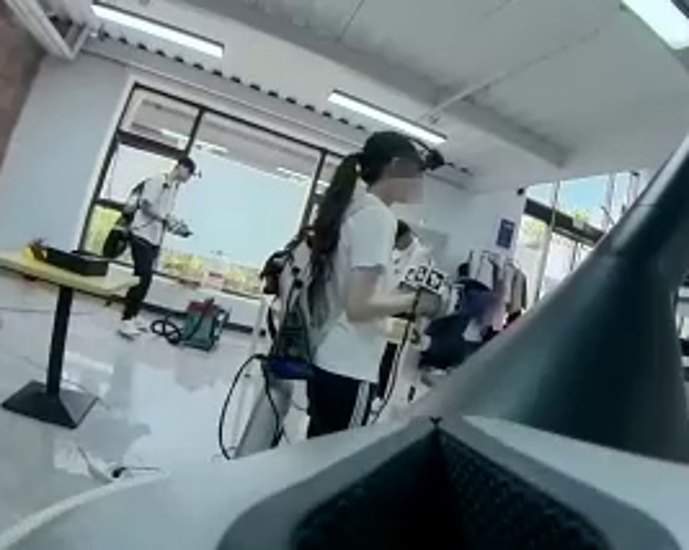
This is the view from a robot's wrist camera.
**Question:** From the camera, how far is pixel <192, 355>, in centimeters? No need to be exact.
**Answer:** Approximately 322 centimeters.

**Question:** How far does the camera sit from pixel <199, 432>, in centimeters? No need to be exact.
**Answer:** It's roughly 204 centimeters from the lens.

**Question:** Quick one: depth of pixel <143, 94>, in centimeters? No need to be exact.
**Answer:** Pixel <143, 94> sits about 393 centimeters away.

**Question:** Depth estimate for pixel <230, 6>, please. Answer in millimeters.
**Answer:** Around 2411 millimeters.

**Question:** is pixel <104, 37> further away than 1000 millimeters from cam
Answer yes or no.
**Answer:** Yes

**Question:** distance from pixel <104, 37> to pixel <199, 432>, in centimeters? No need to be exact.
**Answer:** About 412 centimeters.

